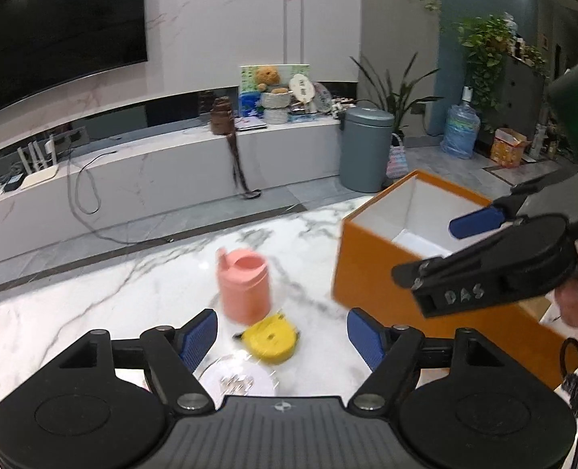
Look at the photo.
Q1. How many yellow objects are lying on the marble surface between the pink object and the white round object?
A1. One.

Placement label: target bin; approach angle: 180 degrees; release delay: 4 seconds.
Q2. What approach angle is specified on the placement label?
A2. The specified approach angle is 180 degrees.

Q3. Estimate the distance that separates the pink holder at (245, 290) and the marble table at (80, 296). In cm, please.
A3. 26.2 cm.

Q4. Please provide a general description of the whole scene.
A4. A white marble-patterned table holds a pink object, a yellow object and a white round object, with an open orange-brown box to the right. Black gripper fingers are visible along the lower edge, and another black robotic gripper reaches in from the right. Behind the table are a long white counter, a grey bin, green plants and a large blue water bottle.

Q5. i need the depth for the pink holder at (245, 290)
In cm, please.
A5. 29.7 cm.

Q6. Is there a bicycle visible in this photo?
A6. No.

Q7. From the camera's point of view, which is nearer: the round white-lidded tin at (239, 380) or the grey bin at (365, 151)?
A7. The round white-lidded tin.

